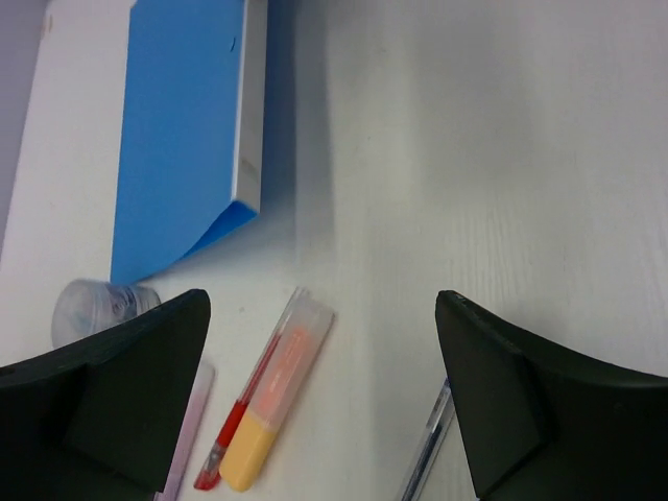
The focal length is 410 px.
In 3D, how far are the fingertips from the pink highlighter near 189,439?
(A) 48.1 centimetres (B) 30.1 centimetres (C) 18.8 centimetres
(C) 18.8 centimetres

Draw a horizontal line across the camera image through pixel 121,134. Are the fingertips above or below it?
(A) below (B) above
(A) below

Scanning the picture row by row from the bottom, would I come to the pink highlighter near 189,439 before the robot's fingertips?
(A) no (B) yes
(B) yes

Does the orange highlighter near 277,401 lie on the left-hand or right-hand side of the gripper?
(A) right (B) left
(B) left

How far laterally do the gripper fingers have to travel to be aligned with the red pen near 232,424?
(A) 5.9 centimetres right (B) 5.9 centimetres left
(B) 5.9 centimetres left

